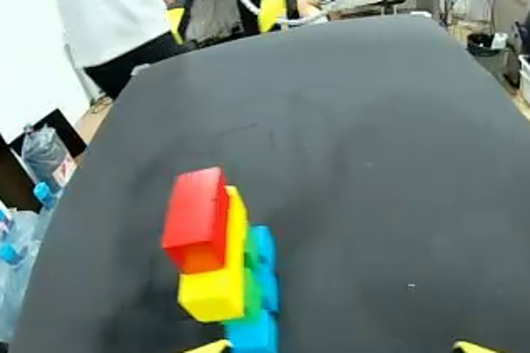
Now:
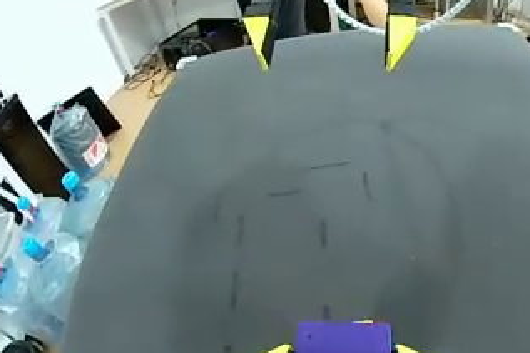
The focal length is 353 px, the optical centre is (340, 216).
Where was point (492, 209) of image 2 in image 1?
[373, 143]
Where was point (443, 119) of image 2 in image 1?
[342, 86]
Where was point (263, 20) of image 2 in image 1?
[179, 11]
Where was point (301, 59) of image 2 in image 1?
[233, 57]
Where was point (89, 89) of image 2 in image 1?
[57, 111]
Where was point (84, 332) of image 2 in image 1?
[45, 272]
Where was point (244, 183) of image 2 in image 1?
[177, 147]
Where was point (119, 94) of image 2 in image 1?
[86, 117]
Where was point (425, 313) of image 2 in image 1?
[307, 219]
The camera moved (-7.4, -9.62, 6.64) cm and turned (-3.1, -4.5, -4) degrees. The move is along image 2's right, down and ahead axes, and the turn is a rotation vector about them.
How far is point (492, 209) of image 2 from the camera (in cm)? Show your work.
Match in image 1: (373, 143)
Lens distortion: too large to triangulate
Depth ≈ 32.8 cm
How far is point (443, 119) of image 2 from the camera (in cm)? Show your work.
Match in image 1: (342, 86)
Lens distortion: too large to triangulate
Depth ≈ 41.8 cm
